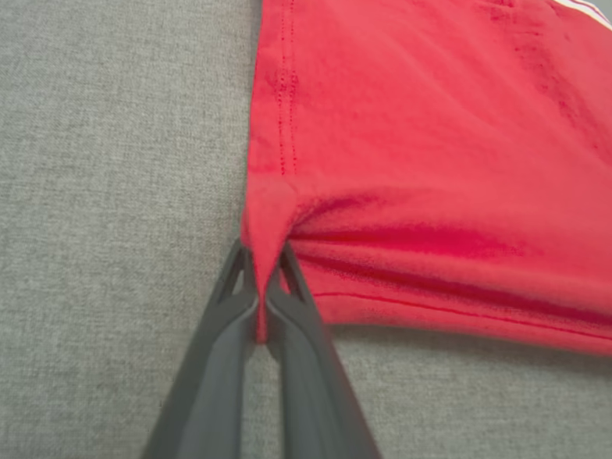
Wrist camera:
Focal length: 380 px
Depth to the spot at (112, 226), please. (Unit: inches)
5 inches

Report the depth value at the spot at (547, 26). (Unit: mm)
284 millimetres

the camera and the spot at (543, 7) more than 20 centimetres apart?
Yes

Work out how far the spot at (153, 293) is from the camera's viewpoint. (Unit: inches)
4 inches

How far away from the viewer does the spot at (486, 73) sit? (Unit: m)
0.24 metres

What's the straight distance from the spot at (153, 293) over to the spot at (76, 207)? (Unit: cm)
4 centimetres

